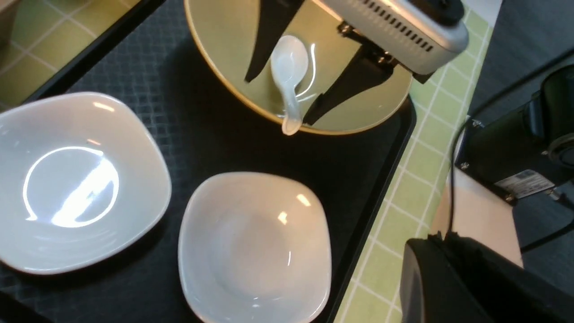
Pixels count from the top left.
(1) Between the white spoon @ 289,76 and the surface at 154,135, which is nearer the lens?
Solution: the surface at 154,135
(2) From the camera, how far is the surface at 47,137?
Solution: 31.2 cm
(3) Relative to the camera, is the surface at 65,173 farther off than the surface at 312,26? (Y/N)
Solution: N
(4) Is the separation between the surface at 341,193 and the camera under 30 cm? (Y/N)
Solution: N
